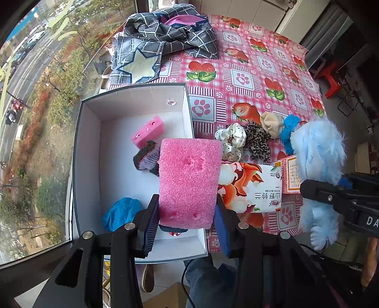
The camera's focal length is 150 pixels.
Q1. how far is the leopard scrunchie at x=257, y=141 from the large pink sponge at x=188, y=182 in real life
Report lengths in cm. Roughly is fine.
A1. About 26 centimeters.

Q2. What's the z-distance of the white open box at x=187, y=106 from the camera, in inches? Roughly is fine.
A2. Depth: 9 inches.

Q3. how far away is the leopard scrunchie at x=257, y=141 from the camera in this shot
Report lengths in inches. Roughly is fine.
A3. Its depth is about 12 inches.

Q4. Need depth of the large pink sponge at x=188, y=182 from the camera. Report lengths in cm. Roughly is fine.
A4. About 10 centimeters from the camera.

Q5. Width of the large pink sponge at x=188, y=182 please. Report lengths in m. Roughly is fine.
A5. The large pink sponge at x=188, y=182: about 0.04 meters.

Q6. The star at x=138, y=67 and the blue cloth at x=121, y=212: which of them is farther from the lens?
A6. I'd go with the star.

